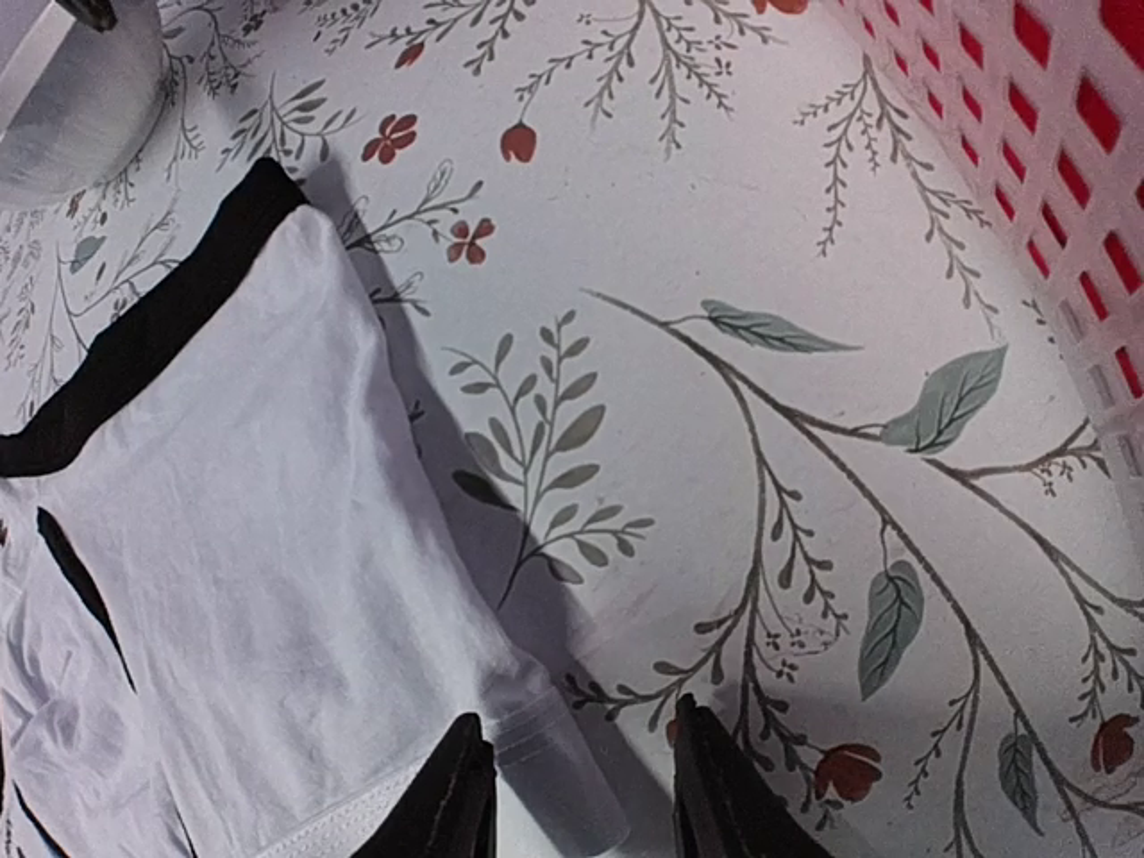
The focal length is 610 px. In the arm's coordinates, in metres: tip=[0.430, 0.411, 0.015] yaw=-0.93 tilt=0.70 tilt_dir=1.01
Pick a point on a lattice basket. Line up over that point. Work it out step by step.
Lattice basket: at (1055, 215)
Going straight down, the gripper lands at: (590, 730)
Offset right in the image ≈ 0.074 m
Offset up in the image ≈ 0.069 m
Image right, in the arm's axes = (cos(yaw), sin(yaw)) = (cos(-0.93), sin(-0.93)) = (0.598, -0.802)
Image up, in the arm's axes = (-sin(yaw), cos(yaw)) = (0.802, 0.598)
Move = offset right * image right + offset up * image up = 0.074 * (0.598, -0.802) + 0.069 * (0.802, 0.598) = (0.100, -0.018) m
New position = tip + move = (0.430, 0.411) + (0.100, -0.018) = (0.530, 0.393) m
Distance to move = sqrt(0.100^2 + (-0.018)^2) = 0.102 m
Already lined up (within 0.02 m)? 0.102 >= 0.02, so no
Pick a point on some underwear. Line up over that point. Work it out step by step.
Underwear: at (235, 538)
Going straight down, the gripper lands at: (590, 730)
Offset right in the image ≈ -0.091 m
Offset up in the image ≈ 0.034 m
Image right, in the arm's axes = (cos(yaw), sin(yaw)) = (cos(-0.93), sin(-0.93)) = (0.598, -0.802)
Image up, in the arm's axes = (-sin(yaw), cos(yaw)) = (0.802, 0.598)
Move = offset right * image right + offset up * image up = -0.091 * (0.598, -0.802) + 0.034 * (0.802, 0.598) = (-0.027, 0.093) m
New position = tip + move = (0.430, 0.411) + (-0.027, 0.093) = (0.403, 0.504) m
Distance to move = sqrt((-0.027)^2 + 0.093^2) = 0.097 m
Already lined up (within 0.02 m)? 0.097 >= 0.02, so no
